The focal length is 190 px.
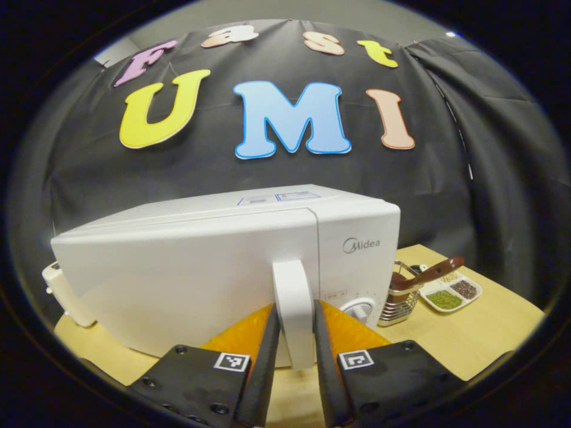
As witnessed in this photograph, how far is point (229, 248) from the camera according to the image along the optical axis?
128mm

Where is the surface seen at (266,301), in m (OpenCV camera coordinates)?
(-0.016, 0.081, 0.141)

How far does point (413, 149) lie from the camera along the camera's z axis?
1.917 feet

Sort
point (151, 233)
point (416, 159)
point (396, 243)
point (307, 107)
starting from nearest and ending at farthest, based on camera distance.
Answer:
point (151, 233)
point (396, 243)
point (307, 107)
point (416, 159)

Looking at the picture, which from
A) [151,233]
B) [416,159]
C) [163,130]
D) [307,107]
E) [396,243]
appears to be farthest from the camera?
[416,159]

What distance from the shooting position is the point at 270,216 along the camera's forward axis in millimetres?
138

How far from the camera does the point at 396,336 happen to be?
0.745 feet

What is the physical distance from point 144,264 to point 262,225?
0.11 meters

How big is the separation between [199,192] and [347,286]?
0.49 m

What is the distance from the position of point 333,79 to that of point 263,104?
1.018 ft

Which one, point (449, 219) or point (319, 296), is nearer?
point (319, 296)

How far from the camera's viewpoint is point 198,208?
189 millimetres

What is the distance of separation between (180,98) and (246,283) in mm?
650

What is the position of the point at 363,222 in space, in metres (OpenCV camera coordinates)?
(0.060, 0.007, 0.136)

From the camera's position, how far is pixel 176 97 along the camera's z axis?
43.3 centimetres

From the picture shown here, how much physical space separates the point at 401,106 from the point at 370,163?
392 mm

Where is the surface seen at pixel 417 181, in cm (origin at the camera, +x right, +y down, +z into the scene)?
(49.8, -14.4, 58.8)

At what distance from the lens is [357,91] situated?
54.6cm

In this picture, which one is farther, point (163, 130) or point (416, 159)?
point (416, 159)

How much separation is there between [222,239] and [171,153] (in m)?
0.50

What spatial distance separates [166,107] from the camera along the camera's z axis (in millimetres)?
435

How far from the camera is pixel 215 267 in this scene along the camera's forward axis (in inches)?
5.09
